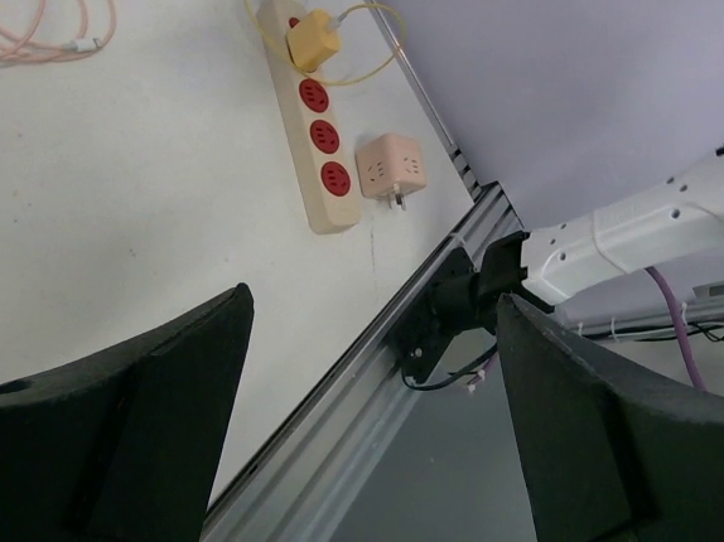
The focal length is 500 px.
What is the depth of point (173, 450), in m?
0.097
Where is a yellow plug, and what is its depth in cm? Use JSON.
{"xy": [314, 43], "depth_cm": 47.3}
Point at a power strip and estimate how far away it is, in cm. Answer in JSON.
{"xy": [328, 188], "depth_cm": 48.3}
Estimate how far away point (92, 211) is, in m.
0.346
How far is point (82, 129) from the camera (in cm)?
35.6
